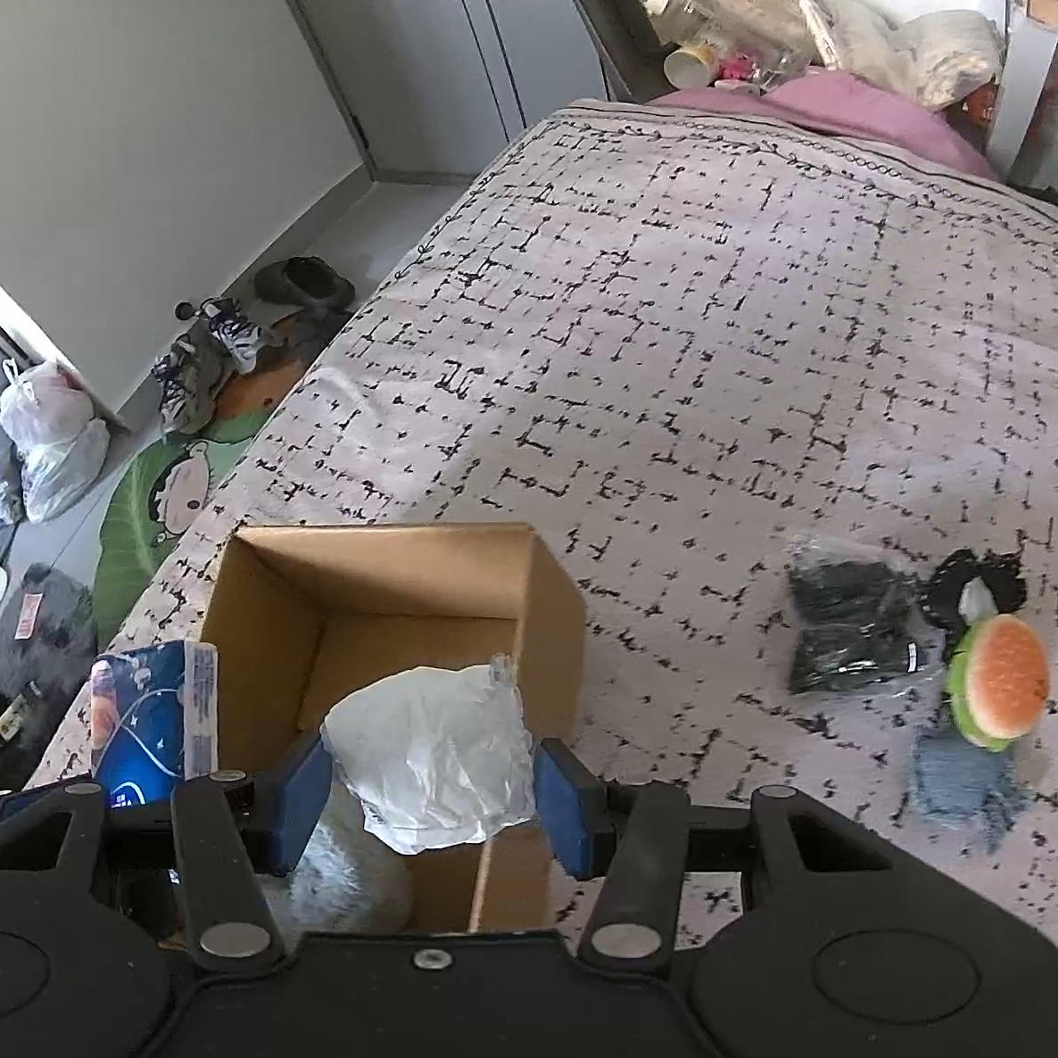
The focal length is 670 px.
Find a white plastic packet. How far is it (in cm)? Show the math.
Position in the image: (430, 747)
Edge pixels: (344, 782), (528, 734)
Apparent size = sqrt((528 - 344)^2 + (782 - 734)^2) = 190 px
Real size: about 4.0 cm
Distance = focal length * real size / apparent size = 670 * 4.0 / 190 = 14.1 cm
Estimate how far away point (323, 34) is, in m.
1.147
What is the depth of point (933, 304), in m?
0.336
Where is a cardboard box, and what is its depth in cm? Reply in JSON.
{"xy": [316, 614], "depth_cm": 37.2}
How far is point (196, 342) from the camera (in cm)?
126.1
